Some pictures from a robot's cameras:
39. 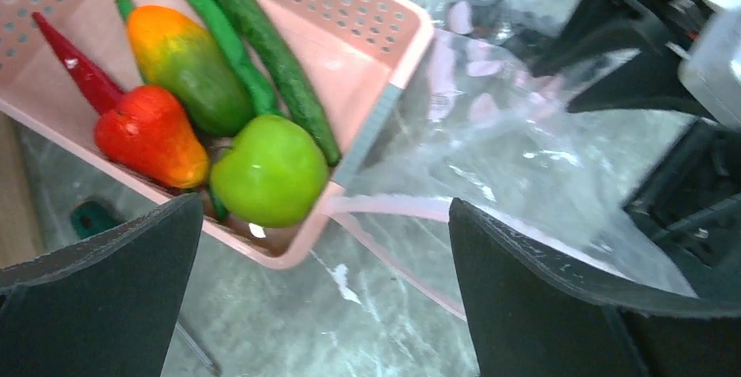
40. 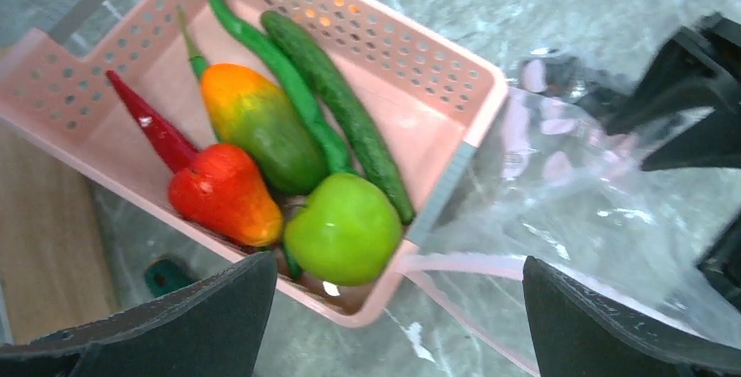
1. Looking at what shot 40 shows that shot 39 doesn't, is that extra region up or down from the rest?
up
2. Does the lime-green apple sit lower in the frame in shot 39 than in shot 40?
no
